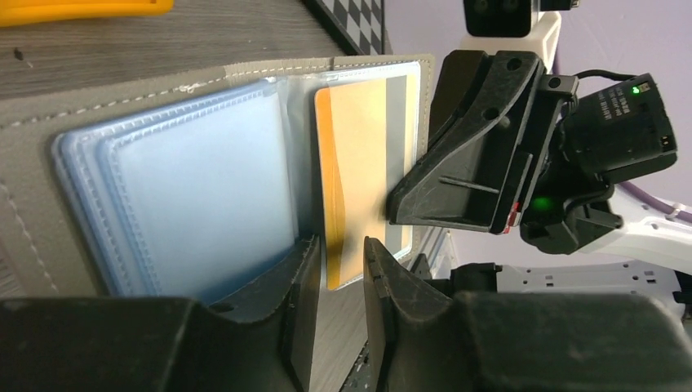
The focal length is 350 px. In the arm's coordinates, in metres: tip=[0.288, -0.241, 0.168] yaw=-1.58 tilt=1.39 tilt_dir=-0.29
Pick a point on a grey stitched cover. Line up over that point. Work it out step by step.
Grey stitched cover: pixel (49, 188)
Where the gripper would land: (338, 240)
Offset right in the image ≈ -0.098 m
Offset up in the image ≈ -0.009 m (measured in the arm's xy plane; from this camera angle, the point appears above the landing spot)
Image right, in the arm's axes = (cos(yaw), sin(yaw)) = (cos(-1.58), sin(-1.58)) = (-0.009, -1.000)
Image up, in the arm's axes = (-sin(yaw), cos(yaw)) = (1.000, -0.009)
Move = offset right · image right + offset up · image up = -0.098 · (-0.009, -1.000) + (-0.009) · (1.000, -0.009) = (-0.008, 0.098) m
Target = tip + move = (0.288, -0.241) + (-0.008, 0.098) = (0.280, -0.143) m
Length of the move = √((-0.008)² + 0.098²) = 0.098 m
Lined up to begin with (within 0.02 m)? 0.098 ≥ 0.02, so no
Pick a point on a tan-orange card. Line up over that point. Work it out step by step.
Tan-orange card: pixel (359, 163)
Where the gripper would land: (338, 240)
Offset right in the image ≈ -0.013 m (measured in the arm's xy plane; from this camera angle, the point appears right of the landing spot)
Offset up in the image ≈ 0.026 m
Image right, in the arm's axes = (cos(yaw), sin(yaw)) = (cos(-1.58), sin(-1.58)) = (-0.009, -1.000)
Image up, in the arm's axes = (-sin(yaw), cos(yaw)) = (1.000, -0.009)
Move = offset right · image right + offset up · image up = -0.013 · (-0.009, -1.000) + 0.026 · (1.000, -0.009) = (0.026, 0.013) m
Target = tip + move = (0.288, -0.241) + (0.026, 0.013) = (0.314, -0.228) m
Length of the move = √(0.026² + 0.013²) = 0.029 m
Lined up to begin with (within 0.02 m)? 0.029 ≥ 0.02, so no
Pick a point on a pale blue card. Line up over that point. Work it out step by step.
Pale blue card: pixel (204, 196)
Where the gripper would land: (338, 240)
Offset right in the image ≈ -0.066 m
Offset up in the image ≈ -0.002 m
Image right, in the arm's axes = (cos(yaw), sin(yaw)) = (cos(-1.58), sin(-1.58)) = (-0.009, -1.000)
Image up, in the arm's axes = (-sin(yaw), cos(yaw)) = (1.000, -0.009)
Move = offset right · image right + offset up · image up = -0.066 · (-0.009, -1.000) + (-0.002) · (1.000, -0.009) = (-0.001, 0.066) m
Target = tip + move = (0.288, -0.241) + (-0.001, 0.066) = (0.287, -0.175) m
Length of the move = √((-0.001)² + 0.066²) = 0.066 m
Lined up to begin with (within 0.02 m)? 0.066 ≥ 0.02, so no
